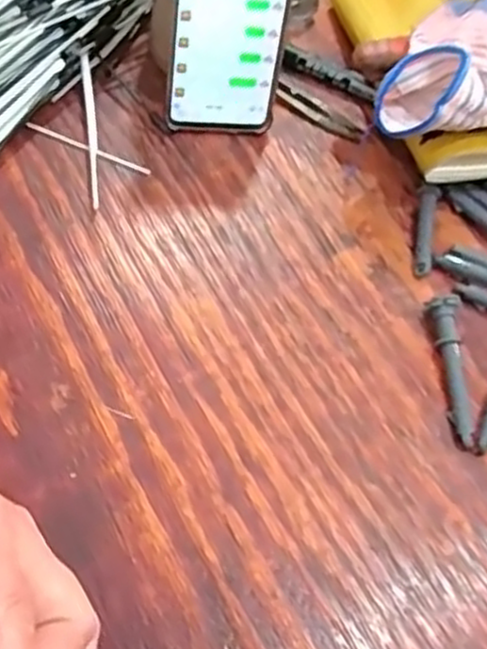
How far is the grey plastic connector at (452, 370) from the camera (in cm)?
46.3
